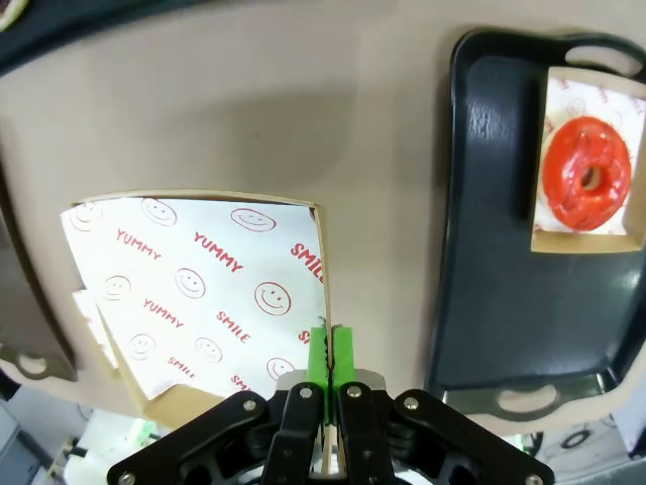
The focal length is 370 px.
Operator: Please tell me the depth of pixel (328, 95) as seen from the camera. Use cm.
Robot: 26.2
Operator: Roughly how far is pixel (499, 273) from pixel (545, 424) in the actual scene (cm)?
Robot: 31.5
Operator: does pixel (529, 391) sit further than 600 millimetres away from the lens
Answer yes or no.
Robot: No
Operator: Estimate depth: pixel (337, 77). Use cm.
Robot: 25.4
